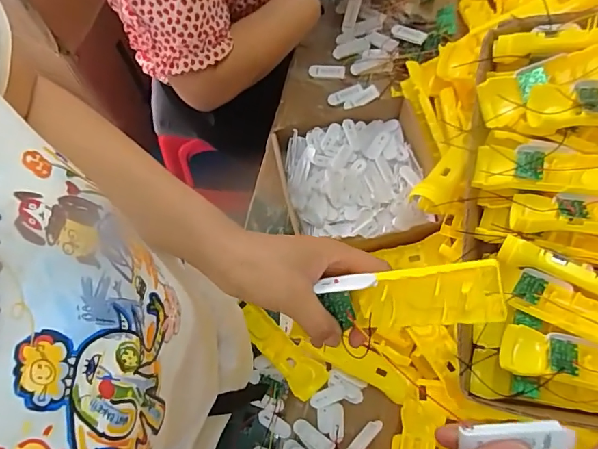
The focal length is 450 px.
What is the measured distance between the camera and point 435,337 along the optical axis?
0.561m

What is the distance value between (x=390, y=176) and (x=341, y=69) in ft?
0.691

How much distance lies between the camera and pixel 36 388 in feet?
0.628

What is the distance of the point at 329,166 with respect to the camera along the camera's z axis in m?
0.656

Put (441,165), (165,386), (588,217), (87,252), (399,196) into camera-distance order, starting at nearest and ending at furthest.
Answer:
(87,252), (165,386), (588,217), (441,165), (399,196)

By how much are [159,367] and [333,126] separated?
475 millimetres

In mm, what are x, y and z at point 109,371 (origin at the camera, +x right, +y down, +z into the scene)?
(-98, 76, 222)

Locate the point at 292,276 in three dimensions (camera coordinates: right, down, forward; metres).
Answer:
(-0.005, 0.038, 0.314)

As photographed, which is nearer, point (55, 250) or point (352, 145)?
point (55, 250)

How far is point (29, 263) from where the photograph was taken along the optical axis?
0.197 metres

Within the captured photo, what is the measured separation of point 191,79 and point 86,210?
461mm

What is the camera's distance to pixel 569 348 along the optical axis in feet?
1.429

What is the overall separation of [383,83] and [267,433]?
21.70 inches

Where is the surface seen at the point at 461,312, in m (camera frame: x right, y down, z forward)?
(0.109, 0.060, 0.303)

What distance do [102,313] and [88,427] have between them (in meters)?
0.055

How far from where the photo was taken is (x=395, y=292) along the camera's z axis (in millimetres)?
323

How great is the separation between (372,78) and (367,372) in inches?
17.90

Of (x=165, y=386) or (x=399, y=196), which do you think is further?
(x=399, y=196)

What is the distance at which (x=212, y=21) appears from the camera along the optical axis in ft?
2.050

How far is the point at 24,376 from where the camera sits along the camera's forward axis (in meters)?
0.190

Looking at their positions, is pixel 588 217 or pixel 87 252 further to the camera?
pixel 588 217

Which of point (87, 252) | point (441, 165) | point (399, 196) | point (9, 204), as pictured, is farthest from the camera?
point (399, 196)

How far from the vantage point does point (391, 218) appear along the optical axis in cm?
63.0
